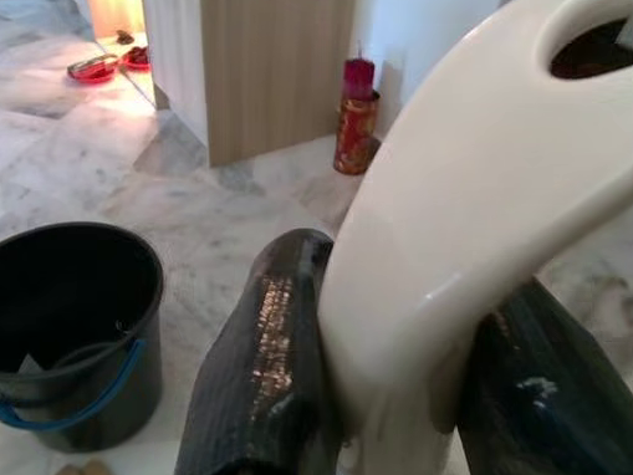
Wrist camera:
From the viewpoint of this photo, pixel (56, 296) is 33.5 in away.
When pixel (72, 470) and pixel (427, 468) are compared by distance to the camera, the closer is pixel (427, 468).
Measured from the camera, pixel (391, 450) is 3.0 in away.
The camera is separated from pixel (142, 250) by 30.9 in.
